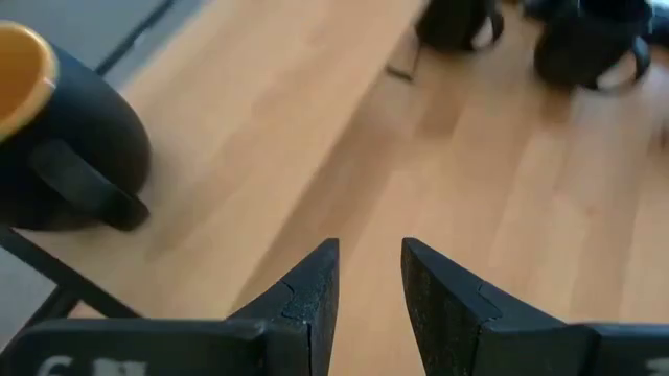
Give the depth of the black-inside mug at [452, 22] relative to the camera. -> 447 mm
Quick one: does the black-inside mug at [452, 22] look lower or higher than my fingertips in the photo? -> higher
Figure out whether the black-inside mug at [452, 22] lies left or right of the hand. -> right
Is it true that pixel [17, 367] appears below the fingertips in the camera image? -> yes
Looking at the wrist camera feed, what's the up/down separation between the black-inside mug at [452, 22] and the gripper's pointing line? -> up by 115 mm
